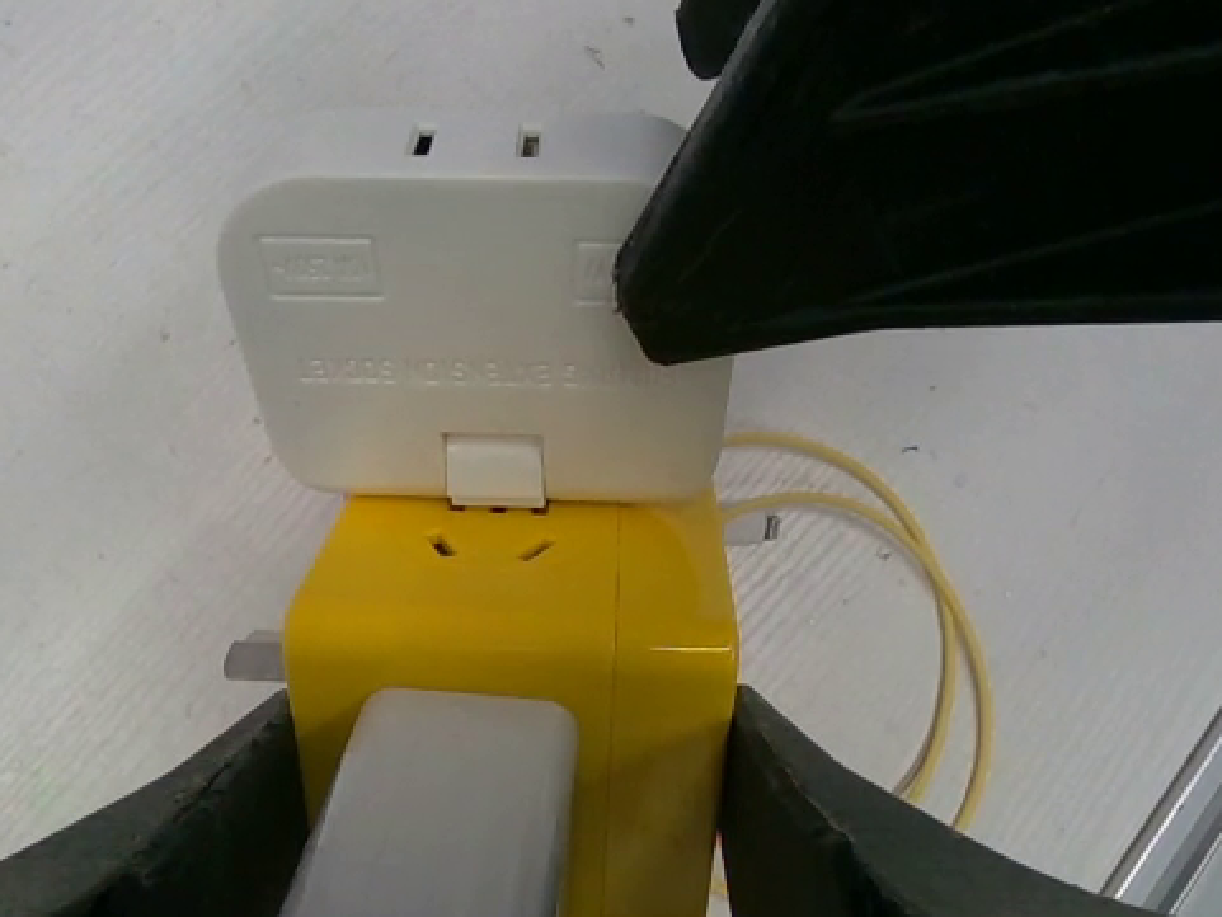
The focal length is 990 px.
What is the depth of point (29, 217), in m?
0.242
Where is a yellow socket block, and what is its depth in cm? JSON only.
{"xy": [585, 605], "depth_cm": 12.6}
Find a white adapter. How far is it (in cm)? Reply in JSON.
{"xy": [438, 339], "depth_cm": 12.0}
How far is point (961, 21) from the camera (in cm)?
8.3
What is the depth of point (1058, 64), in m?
0.082
